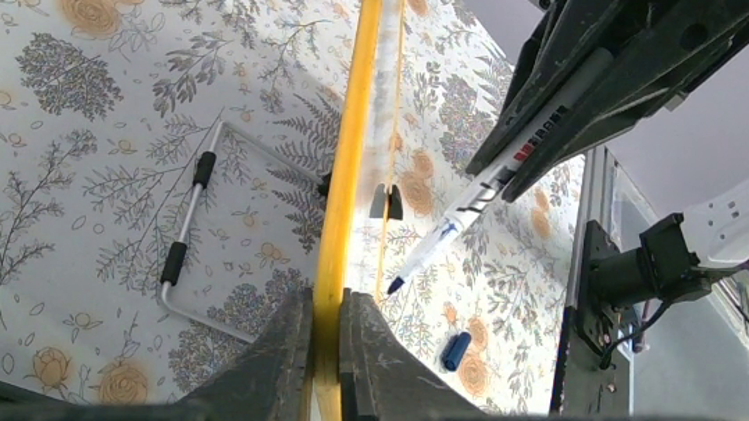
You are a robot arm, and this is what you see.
> How far must you still advance to be level with the marker at (492, 179)?
7.3 cm
> Left or right: which way must the jaws travel to line up with the marker at (492, 179)?
right
